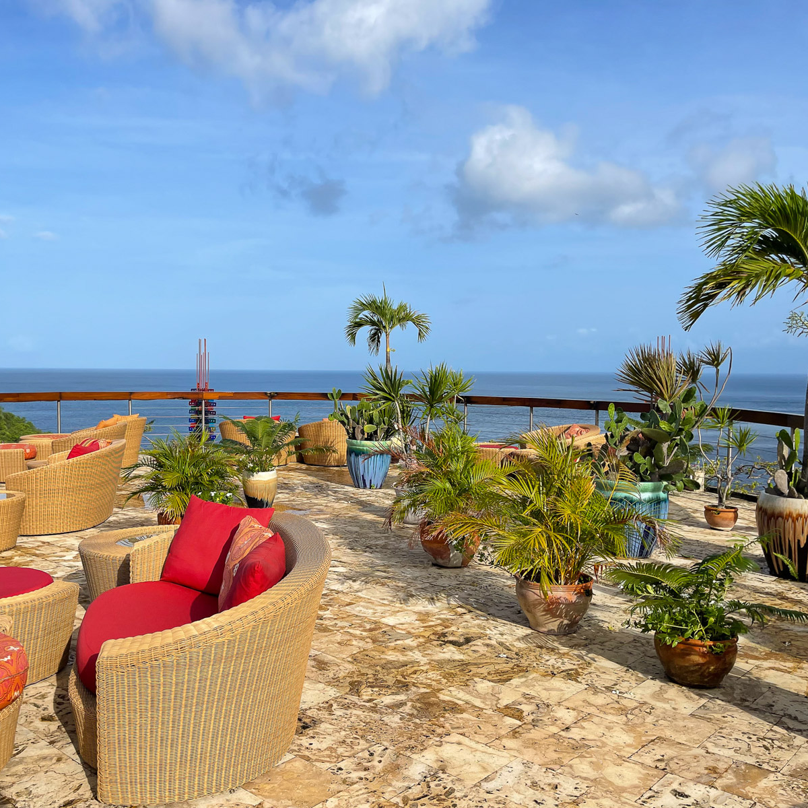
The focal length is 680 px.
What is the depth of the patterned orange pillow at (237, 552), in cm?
244.9
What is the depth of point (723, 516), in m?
5.53
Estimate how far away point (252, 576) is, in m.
2.13
